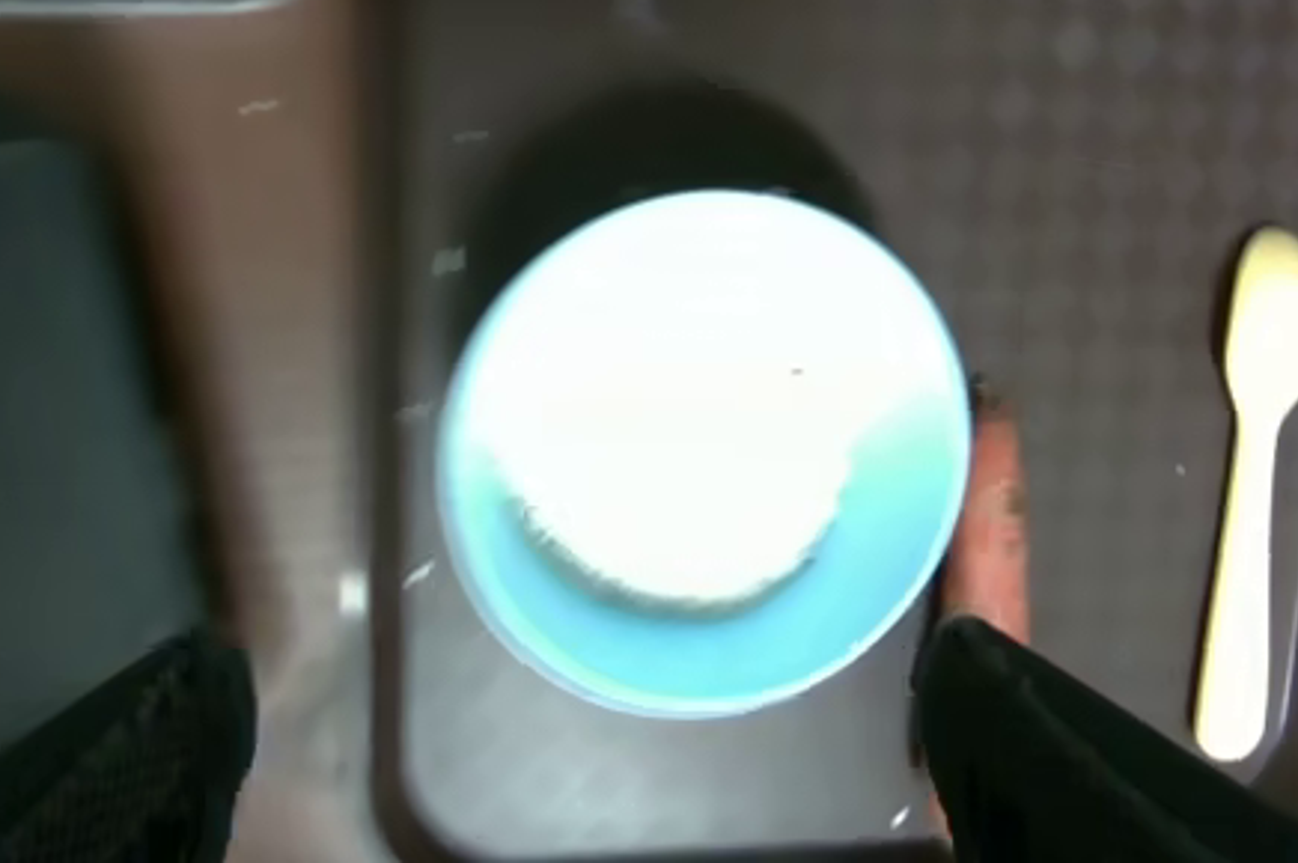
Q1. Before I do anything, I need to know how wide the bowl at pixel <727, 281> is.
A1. I'd estimate 123 millimeters.

